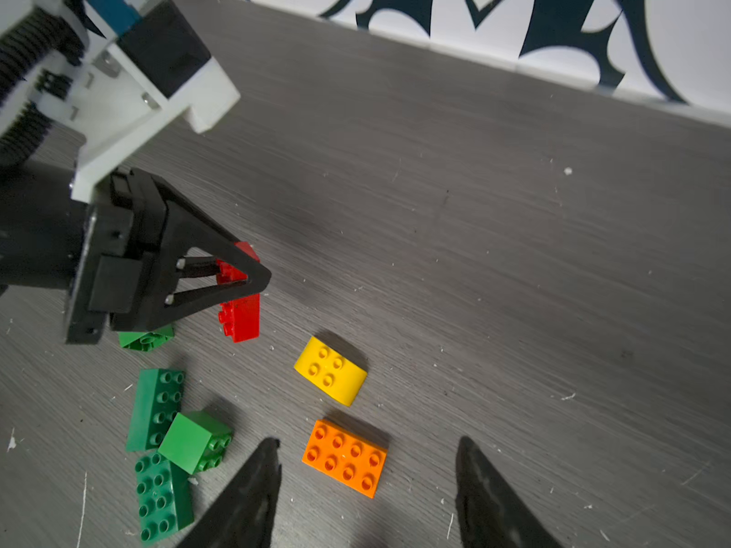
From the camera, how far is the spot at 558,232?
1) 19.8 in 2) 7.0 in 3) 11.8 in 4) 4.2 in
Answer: 3
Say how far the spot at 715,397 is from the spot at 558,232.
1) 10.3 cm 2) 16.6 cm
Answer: 2
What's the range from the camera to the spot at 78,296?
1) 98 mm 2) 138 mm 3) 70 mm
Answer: 2
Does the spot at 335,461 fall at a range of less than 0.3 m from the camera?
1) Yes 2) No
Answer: 1
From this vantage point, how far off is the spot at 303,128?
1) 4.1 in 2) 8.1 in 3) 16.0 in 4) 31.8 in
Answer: 3
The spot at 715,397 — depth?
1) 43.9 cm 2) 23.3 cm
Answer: 2
